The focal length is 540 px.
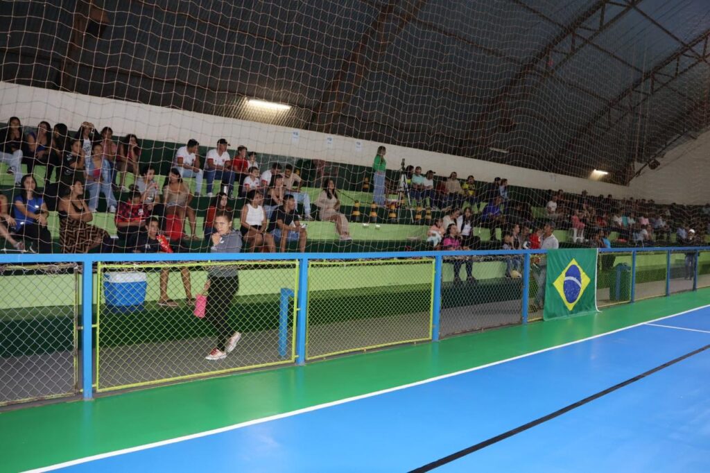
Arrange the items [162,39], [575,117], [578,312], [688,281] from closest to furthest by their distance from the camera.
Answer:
[578,312]
[162,39]
[688,281]
[575,117]

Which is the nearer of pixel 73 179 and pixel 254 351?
pixel 254 351

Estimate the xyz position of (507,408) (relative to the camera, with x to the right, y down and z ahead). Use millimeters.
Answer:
(1393, 1563, 4887)

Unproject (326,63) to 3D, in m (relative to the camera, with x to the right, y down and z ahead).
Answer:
(-0.76, -4.56, 14.14)

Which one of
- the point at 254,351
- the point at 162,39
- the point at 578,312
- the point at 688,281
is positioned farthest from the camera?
the point at 688,281

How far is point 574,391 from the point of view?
213 inches

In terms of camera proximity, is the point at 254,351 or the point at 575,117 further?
the point at 575,117

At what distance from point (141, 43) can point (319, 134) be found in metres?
4.92

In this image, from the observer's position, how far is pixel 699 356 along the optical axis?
6871 millimetres

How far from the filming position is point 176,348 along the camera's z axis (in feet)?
20.9

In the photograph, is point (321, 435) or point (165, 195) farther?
point (165, 195)

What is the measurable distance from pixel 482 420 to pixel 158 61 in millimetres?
11051

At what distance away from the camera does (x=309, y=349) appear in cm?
657

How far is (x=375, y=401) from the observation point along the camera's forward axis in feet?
16.3

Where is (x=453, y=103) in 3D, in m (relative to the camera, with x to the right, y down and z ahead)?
(3.09, -4.15, 16.75)

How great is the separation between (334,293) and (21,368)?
17.4 feet

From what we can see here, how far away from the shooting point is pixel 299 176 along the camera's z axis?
12047 mm

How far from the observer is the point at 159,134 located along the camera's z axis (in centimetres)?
1187

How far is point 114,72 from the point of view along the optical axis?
11.9 metres

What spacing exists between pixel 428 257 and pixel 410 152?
8.89m

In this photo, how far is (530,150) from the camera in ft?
67.0

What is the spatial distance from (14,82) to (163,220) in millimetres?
4766

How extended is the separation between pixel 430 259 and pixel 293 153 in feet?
22.1
